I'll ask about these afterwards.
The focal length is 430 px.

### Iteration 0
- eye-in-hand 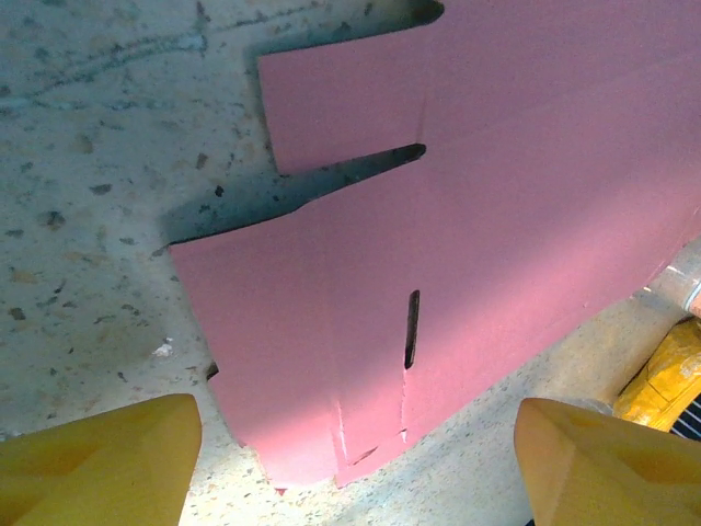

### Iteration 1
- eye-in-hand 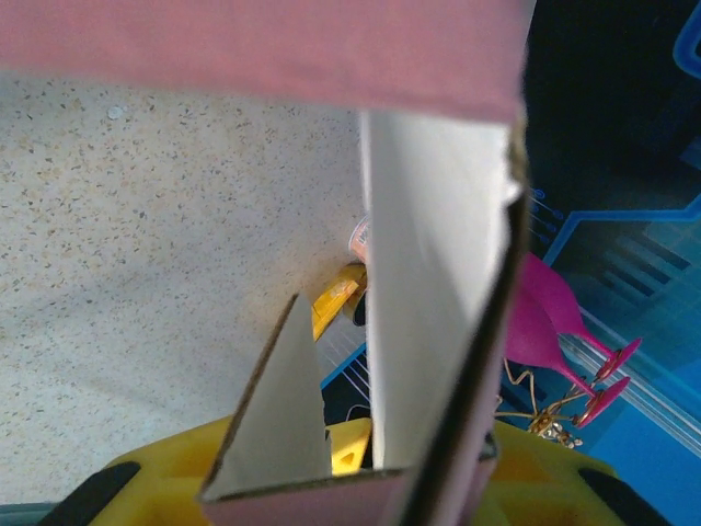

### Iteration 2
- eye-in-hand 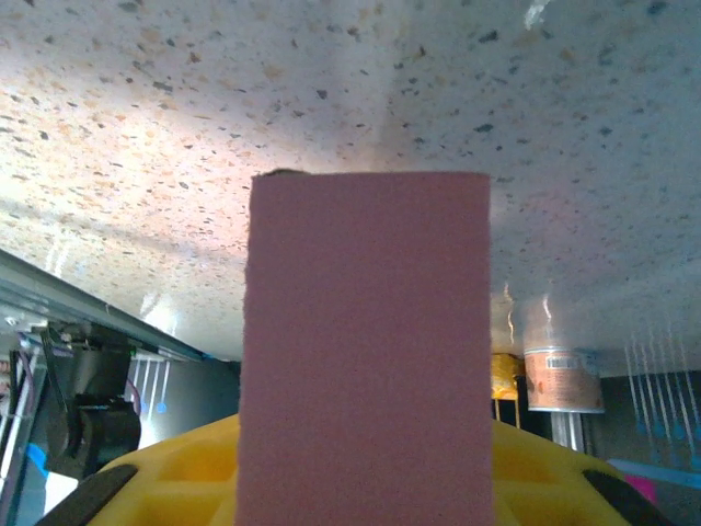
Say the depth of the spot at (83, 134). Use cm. about 11.2 cm
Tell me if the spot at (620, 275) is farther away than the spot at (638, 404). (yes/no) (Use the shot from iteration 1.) no
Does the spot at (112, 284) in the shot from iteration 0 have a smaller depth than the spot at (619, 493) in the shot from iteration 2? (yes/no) no
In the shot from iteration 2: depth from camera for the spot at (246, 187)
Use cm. about 13.7 cm
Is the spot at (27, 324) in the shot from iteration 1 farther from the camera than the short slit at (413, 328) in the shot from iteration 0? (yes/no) yes
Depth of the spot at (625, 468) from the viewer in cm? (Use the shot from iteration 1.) about 73.2 cm
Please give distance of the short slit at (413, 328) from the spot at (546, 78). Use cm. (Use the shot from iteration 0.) about 8.8 cm
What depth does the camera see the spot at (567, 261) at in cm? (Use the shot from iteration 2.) about 19.1 cm
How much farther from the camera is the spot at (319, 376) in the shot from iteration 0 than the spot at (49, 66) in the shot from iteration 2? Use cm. 4.8 cm
